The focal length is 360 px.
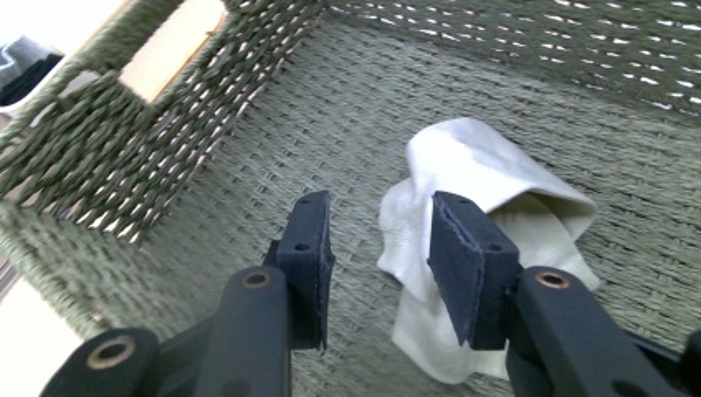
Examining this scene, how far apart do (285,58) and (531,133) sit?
19.8 cm

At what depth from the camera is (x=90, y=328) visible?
0.116m

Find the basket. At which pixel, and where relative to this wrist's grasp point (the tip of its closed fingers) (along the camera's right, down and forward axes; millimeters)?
[124,149], offset (-146, -38, 106)

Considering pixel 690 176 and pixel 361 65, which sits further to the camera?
pixel 361 65

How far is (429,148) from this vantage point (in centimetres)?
19.5

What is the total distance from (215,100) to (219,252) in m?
0.108

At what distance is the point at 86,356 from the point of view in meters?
0.055

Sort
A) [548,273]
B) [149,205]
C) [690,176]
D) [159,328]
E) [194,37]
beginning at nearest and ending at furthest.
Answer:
1. [548,273]
2. [159,328]
3. [690,176]
4. [149,205]
5. [194,37]

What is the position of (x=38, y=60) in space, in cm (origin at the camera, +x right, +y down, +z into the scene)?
(-23.1, -10.3, 26.5)

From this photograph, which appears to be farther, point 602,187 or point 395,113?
point 395,113

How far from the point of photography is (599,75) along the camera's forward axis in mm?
223

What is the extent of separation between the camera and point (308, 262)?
0.247 feet

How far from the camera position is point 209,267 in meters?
0.243

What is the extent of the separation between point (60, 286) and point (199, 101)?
0.510 feet

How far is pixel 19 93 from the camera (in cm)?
26.1

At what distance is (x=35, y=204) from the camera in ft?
0.621

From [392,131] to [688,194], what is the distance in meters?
0.171

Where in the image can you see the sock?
[458,162]

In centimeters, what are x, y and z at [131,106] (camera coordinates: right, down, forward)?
(-12.7, -5.4, 20.8)
